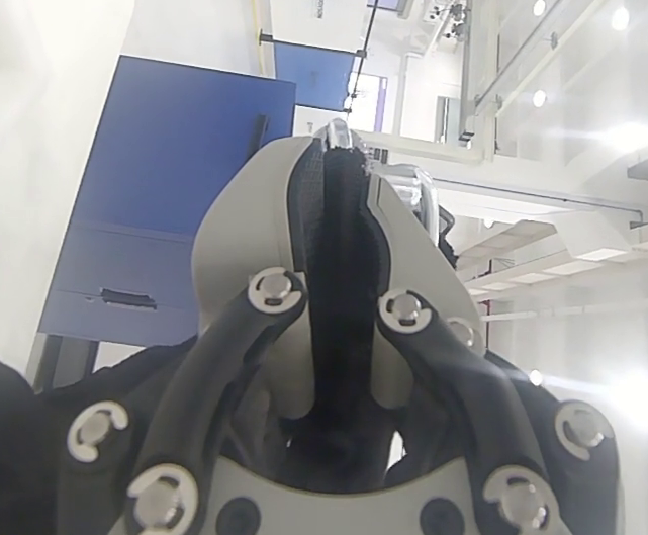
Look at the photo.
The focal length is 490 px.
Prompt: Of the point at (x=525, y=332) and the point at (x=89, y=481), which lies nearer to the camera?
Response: point at (x=89, y=481)

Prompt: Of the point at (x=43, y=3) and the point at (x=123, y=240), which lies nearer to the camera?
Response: point at (x=43, y=3)

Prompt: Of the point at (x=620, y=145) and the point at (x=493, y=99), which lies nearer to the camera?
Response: point at (x=620, y=145)

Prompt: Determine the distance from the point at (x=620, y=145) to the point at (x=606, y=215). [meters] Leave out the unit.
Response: 0.88

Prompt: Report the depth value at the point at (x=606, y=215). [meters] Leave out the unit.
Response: 5.42

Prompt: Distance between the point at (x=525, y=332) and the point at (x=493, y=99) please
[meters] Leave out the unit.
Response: 3.41

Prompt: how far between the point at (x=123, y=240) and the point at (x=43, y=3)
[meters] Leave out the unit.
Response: 0.48

